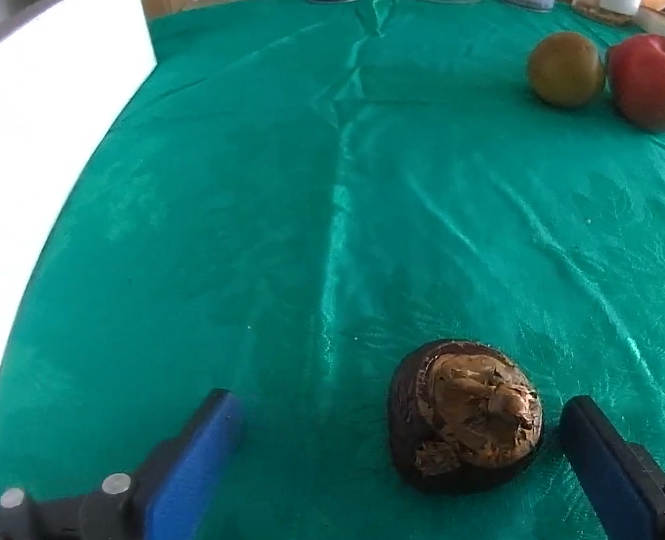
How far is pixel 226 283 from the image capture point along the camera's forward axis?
0.497 feet

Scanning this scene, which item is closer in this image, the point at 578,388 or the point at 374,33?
the point at 578,388

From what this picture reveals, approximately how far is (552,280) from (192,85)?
0.26 metres

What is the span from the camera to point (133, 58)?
0.27m

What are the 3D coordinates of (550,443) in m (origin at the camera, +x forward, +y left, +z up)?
(0.101, -0.061, -0.050)

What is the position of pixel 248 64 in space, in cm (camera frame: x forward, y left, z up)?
(27.9, 6.6, 15.0)

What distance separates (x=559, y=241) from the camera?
0.15m

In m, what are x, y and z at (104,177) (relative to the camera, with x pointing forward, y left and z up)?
(0.209, 0.131, 0.052)

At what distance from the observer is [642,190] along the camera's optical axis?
0.16 metres

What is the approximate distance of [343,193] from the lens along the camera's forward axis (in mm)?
175

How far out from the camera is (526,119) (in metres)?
0.20

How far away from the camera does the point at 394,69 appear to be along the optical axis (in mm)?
250

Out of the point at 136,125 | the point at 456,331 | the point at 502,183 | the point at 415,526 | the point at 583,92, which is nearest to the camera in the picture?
the point at 415,526

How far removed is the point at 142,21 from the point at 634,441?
402 millimetres

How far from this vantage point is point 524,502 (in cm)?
9.2

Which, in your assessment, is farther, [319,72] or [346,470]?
[319,72]

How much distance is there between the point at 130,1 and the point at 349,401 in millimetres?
327

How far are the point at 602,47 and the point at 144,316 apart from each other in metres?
0.41

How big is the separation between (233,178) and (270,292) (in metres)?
0.07

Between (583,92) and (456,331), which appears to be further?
(583,92)

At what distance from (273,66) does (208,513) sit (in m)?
0.27

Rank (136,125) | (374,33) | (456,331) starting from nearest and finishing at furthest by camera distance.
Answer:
(456,331) < (136,125) < (374,33)

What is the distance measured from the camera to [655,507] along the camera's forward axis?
2.05 inches
